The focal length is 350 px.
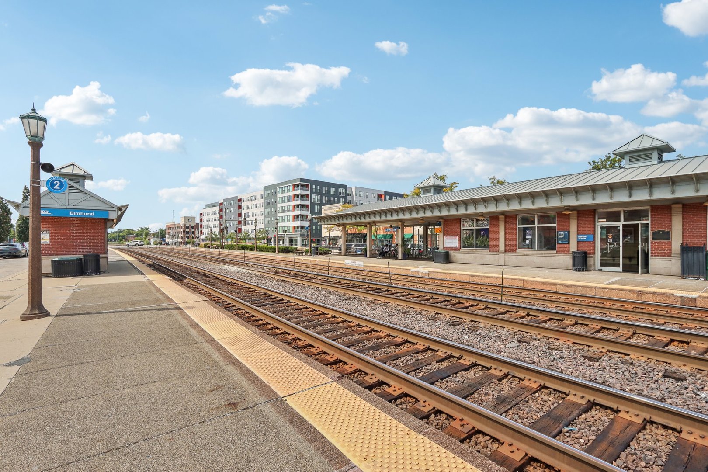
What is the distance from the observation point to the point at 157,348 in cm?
600

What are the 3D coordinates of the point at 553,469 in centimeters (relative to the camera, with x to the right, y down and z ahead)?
(168, 196, 293)

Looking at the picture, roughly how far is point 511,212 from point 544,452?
802 inches

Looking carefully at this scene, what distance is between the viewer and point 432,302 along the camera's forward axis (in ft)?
33.8

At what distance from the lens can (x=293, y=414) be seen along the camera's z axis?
3.63 m

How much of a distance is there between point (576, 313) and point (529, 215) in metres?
13.9

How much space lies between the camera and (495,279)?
15.4m

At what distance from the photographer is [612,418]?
366cm

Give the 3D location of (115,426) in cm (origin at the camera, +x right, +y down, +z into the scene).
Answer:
(-238, 190, 348)

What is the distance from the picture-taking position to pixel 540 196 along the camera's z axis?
1931 centimetres

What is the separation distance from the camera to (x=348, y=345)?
20.3 ft

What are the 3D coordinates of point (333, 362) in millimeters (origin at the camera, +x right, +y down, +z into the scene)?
(-322, 1957, 5406)

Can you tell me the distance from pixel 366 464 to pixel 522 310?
290 inches

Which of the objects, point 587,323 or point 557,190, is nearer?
point 587,323

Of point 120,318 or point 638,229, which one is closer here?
point 120,318

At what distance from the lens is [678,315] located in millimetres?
8492

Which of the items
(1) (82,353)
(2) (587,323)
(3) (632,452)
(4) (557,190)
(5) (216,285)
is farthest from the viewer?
(4) (557,190)

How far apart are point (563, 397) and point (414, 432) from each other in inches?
86.1

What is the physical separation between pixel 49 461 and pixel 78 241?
22148 mm

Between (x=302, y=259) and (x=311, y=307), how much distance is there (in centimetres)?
2058

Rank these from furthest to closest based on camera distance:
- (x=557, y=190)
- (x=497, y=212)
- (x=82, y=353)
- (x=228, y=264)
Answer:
1. (x=228, y=264)
2. (x=497, y=212)
3. (x=557, y=190)
4. (x=82, y=353)

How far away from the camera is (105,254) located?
21.8m
